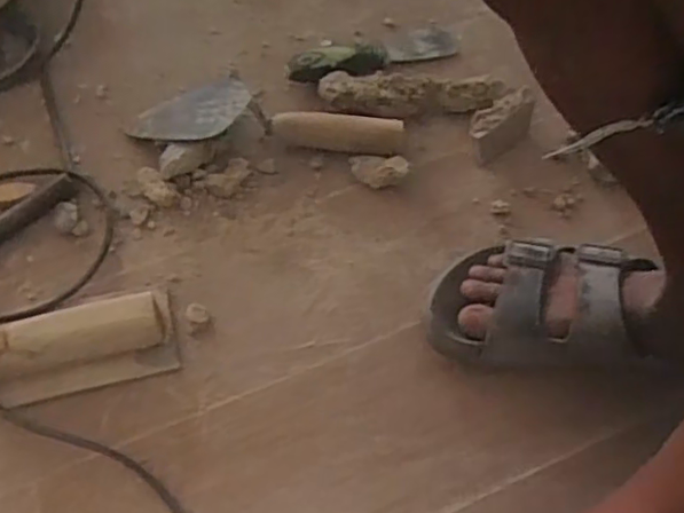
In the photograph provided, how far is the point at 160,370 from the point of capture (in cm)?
56.6

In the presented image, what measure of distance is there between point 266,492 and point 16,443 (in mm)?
197

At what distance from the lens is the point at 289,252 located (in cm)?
63.3

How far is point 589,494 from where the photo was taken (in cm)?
53.3

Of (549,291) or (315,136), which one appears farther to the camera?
(315,136)

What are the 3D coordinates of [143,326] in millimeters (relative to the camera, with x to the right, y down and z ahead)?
(-159, 57, 550)

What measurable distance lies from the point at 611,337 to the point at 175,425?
346mm

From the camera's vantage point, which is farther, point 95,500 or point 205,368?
point 205,368

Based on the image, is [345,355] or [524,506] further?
[345,355]

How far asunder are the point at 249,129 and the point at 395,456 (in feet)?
1.078

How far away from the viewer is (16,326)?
53.2 centimetres

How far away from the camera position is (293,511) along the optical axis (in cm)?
52.6

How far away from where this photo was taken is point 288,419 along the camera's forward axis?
1.832 feet

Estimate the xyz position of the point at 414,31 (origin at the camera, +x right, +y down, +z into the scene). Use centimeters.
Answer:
(7.8, -24.3, 75.3)

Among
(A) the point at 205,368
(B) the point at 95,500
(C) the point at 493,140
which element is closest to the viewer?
(B) the point at 95,500

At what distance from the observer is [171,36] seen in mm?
756

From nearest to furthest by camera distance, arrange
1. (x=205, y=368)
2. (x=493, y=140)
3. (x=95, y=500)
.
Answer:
(x=95, y=500) < (x=205, y=368) < (x=493, y=140)

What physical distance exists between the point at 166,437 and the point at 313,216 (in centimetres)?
23.7

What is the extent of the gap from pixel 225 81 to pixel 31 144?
0.200 m

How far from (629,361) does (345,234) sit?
256 millimetres

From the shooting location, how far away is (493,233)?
649mm

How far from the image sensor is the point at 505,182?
2.192 ft

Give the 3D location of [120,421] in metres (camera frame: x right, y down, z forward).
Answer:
(-0.176, 0.132, 0.544)
